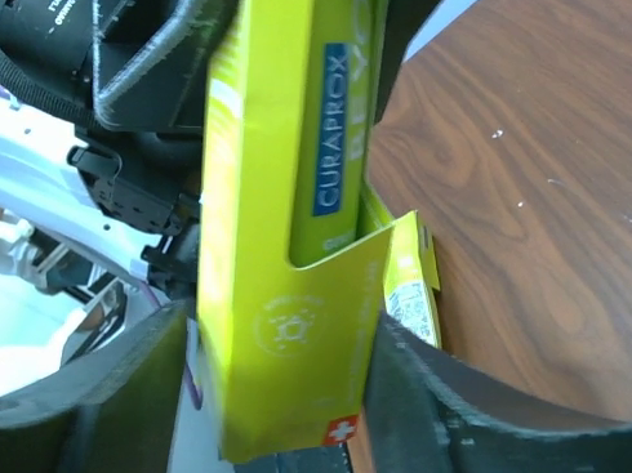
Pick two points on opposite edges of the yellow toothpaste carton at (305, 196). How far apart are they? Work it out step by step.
Actual span ≈ 3.8 cm
Edges: (203, 192), (378, 199)
Span in pixels = √((378 − 203)² + (199 − 192)²) = 175 px
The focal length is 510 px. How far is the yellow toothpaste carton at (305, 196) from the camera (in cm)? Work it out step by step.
Depth = focal length × actual span / span in pixels = 510 × 3.8 / 175 = 11.1 cm
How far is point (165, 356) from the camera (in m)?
0.121
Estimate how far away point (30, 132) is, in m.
0.311
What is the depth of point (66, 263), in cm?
147.7
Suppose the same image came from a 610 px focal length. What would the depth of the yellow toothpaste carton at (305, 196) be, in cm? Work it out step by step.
Depth = focal length × actual span / span in pixels = 610 × 3.8 / 175 = 13.2 cm
